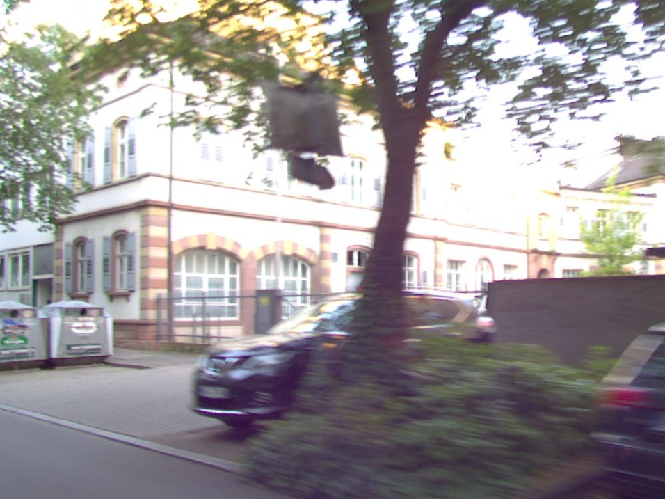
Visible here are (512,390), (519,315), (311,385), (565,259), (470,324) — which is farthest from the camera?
(565,259)

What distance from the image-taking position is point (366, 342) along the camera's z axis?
6.34 metres

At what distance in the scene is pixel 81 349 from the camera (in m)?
18.0

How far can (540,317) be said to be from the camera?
1170cm

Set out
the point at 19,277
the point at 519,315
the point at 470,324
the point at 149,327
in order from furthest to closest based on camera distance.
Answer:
the point at 19,277, the point at 149,327, the point at 519,315, the point at 470,324

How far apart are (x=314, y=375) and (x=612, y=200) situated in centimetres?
3432

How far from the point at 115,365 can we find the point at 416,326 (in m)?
13.7

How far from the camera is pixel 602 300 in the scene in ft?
35.7

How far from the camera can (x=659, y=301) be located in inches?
399

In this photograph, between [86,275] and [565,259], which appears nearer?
[86,275]

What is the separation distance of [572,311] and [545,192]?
90.8 feet

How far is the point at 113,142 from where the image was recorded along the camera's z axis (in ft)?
79.7

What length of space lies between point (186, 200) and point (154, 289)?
3.01 metres

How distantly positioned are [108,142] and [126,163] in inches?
46.9

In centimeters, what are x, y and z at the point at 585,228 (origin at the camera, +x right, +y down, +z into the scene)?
(1393, -115, 3695)

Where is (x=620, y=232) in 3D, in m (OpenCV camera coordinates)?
(17.56, -1.04, 40.67)

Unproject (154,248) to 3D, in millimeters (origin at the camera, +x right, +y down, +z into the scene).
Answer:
(-5375, -12, 22047)

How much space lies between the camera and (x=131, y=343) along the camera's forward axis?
73.8 ft

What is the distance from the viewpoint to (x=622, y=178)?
45025 mm

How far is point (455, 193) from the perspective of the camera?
3398cm

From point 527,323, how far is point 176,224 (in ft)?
45.3

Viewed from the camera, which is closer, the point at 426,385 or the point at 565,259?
the point at 426,385
